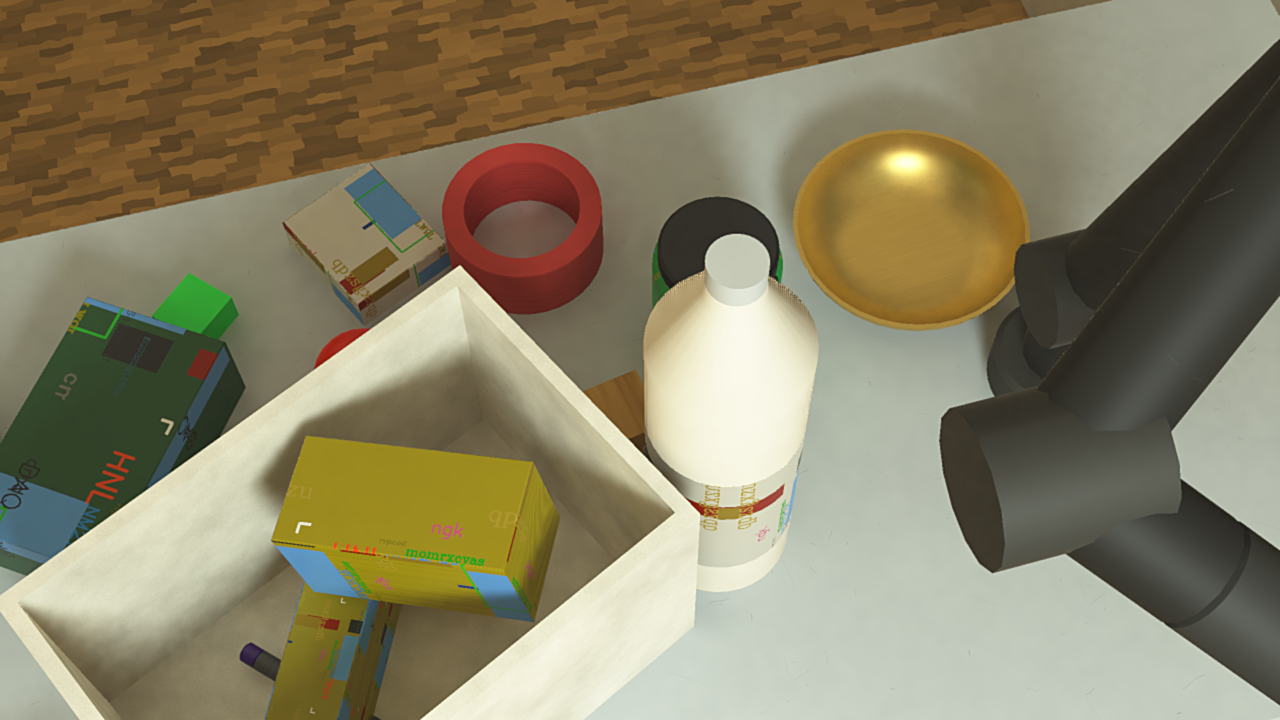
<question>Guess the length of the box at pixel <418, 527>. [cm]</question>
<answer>14.5</answer>
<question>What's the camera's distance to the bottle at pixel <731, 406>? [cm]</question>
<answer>84.8</answer>
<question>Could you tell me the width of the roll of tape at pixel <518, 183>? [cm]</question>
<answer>10.2</answer>
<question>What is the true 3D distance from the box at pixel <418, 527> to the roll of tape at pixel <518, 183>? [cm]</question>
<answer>34.8</answer>
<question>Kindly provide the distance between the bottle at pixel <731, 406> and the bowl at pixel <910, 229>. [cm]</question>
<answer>37.2</answer>
